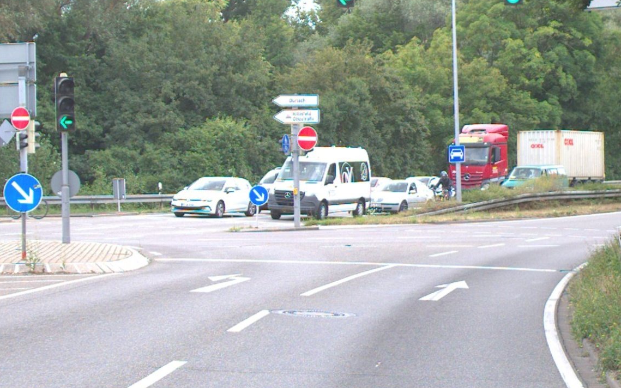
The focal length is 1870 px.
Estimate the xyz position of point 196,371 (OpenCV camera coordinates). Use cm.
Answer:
(-91, 140, 1483)

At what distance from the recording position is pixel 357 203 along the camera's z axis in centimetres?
6828

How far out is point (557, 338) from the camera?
757 inches

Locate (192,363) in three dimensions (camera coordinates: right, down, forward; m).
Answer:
(-0.97, 1.39, 15.40)

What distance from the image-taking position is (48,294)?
80.8ft

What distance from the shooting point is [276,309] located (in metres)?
22.4

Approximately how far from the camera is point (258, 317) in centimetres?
2092

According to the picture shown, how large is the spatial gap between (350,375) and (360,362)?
1.12 meters

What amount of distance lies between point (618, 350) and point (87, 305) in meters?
8.13

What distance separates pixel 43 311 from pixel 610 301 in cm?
645

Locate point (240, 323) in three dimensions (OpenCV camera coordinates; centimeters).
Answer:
(-75, 137, 1998)

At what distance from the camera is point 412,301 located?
24893 mm

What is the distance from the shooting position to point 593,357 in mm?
17263

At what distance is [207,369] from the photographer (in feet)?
49.1

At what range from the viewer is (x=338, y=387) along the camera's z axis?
14.0 meters
